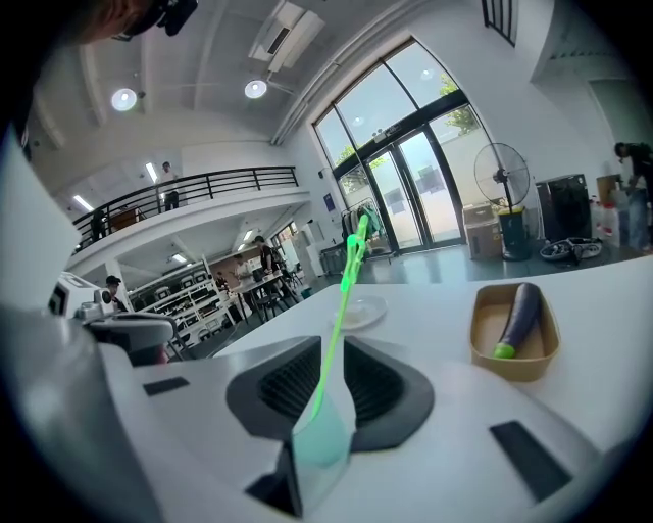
**Question:** How far away from the viewer does point x=411, y=275 sit? In centimeters, please. Answer in a sentence.
**Answer:** Point x=411, y=275 sits 239 centimeters from the camera.

**Question:** Work out which of point x=223, y=325 and point x=243, y=223 is closer to the camera. Answer in a sentence.
**Answer:** For point x=223, y=325 versus point x=243, y=223, closer to the camera is point x=223, y=325.

**Question:** Please determine how far apart point x=255, y=227 and point x=437, y=294 are. In centimeters, please. Answer in a sentence.
**Answer:** In the real scene, point x=255, y=227 and point x=437, y=294 are separated by 651 centimeters, point to point.

**Question:** At what distance from the camera does point x=390, y=224 appear? In centimeters, please. Answer in a sentence.
**Answer:** The depth of point x=390, y=224 is 361 centimeters.

